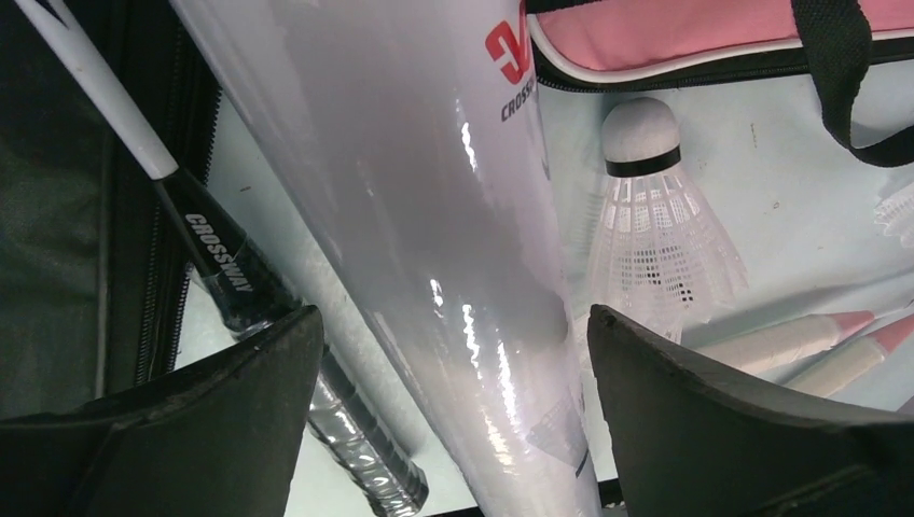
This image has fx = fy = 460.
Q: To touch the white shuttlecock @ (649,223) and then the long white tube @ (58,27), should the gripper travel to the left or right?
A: left
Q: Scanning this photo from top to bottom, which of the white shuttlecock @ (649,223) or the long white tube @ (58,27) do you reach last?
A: the white shuttlecock
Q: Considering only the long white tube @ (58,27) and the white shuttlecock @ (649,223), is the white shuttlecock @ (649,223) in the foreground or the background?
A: the background
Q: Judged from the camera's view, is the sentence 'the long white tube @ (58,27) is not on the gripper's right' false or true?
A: true
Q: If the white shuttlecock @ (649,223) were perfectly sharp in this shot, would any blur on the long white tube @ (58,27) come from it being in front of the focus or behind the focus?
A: in front of the focus
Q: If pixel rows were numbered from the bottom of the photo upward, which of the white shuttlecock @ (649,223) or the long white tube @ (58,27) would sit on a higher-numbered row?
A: the long white tube
